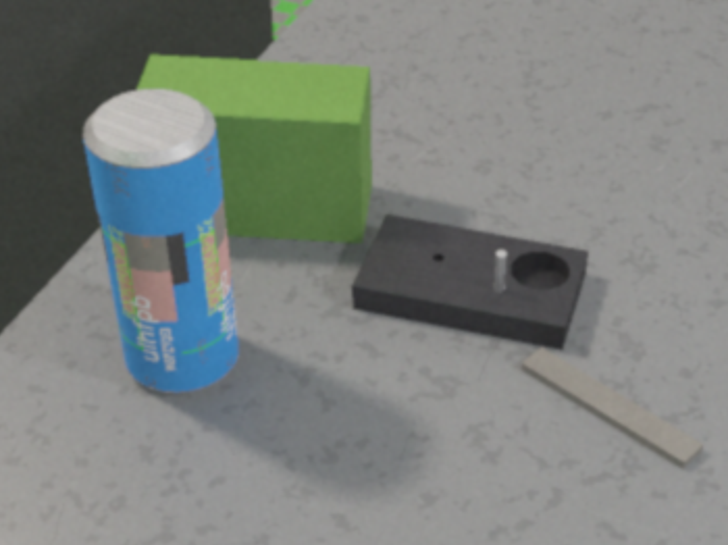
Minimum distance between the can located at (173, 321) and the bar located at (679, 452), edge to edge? 13 cm
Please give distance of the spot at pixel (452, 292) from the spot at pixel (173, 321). 14 cm
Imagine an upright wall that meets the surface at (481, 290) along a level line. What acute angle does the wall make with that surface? 90 degrees
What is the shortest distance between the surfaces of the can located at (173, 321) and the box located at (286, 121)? 7 cm
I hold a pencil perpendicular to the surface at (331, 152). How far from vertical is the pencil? 90 degrees
